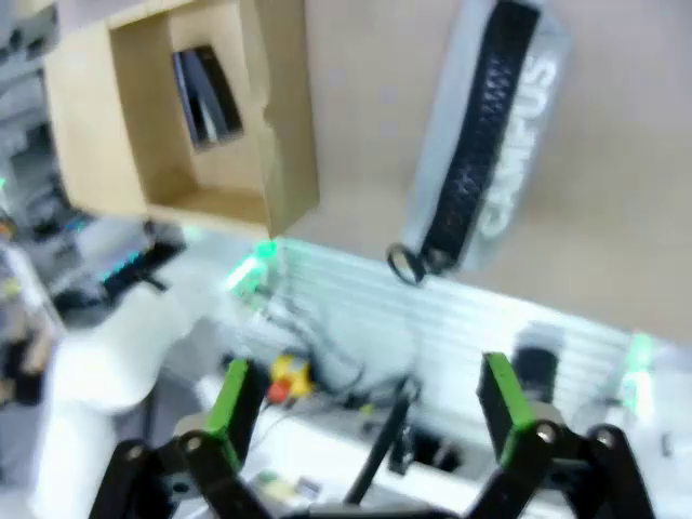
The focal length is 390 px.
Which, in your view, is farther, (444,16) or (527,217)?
(527,217)

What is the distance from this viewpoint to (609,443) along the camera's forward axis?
0.087 meters

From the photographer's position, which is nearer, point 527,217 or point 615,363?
point 527,217

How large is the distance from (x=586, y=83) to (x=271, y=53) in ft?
0.807

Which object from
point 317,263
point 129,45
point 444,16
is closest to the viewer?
point 444,16

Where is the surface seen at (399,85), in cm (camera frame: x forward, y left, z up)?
(30.6, -4.5, 15.3)

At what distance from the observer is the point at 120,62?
323mm

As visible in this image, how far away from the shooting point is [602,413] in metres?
0.492

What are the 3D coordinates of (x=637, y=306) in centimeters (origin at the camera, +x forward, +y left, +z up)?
(30.6, -28.1, -3.7)

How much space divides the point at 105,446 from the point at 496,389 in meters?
0.553

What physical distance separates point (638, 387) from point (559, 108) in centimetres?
42.3

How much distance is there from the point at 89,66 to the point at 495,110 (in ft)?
1.361

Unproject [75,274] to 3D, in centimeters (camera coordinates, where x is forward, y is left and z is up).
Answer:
(183.5, 151.3, -3.4)

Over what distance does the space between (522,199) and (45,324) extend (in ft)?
8.070

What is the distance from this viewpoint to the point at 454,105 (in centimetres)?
24.4

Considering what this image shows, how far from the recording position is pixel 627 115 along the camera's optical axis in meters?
0.231

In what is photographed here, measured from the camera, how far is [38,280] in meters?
1.623

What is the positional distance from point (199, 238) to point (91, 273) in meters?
1.694

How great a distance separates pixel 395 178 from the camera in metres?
0.358

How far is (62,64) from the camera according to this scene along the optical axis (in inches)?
13.78

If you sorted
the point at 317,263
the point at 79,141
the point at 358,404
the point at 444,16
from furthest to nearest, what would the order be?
the point at 358,404
the point at 317,263
the point at 79,141
the point at 444,16

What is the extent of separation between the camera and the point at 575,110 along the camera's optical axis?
0.825 feet

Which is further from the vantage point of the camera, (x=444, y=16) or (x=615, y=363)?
(x=615, y=363)
